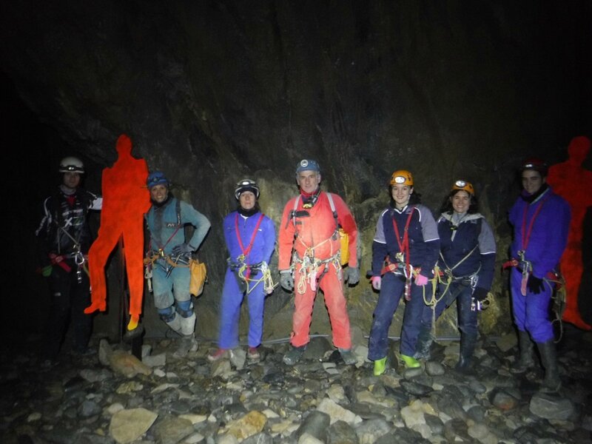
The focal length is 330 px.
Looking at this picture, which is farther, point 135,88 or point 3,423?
point 135,88

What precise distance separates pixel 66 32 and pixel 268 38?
341 centimetres

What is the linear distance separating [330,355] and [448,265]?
2260mm

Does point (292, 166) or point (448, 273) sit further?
point (292, 166)

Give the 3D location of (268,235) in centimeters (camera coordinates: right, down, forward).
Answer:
(-42, 21, 515)

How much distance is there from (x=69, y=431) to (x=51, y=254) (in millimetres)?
2740

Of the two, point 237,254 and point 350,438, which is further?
point 237,254

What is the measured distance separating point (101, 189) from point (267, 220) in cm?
427

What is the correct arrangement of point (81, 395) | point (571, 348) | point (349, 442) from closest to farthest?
point (349, 442) → point (81, 395) → point (571, 348)

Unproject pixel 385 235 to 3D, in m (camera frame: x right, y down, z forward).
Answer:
(1.29, 0.20, 4.79)

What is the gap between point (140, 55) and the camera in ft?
19.1

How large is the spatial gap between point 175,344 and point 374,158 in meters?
4.69

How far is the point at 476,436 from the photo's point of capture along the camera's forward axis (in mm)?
3637

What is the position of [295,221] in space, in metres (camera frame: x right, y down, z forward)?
(-0.01, -0.01, 4.96)

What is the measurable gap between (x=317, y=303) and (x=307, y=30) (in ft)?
14.8

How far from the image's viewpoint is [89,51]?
564 cm

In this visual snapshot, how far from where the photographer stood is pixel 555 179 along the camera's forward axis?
5.56 m

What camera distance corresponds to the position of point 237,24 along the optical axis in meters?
5.18

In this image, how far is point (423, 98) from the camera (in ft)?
16.6

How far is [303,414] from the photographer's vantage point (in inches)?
159

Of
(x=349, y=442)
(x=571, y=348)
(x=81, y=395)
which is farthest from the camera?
(x=571, y=348)

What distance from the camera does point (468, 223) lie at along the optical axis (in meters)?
4.58

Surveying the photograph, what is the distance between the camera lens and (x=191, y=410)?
4.18 meters
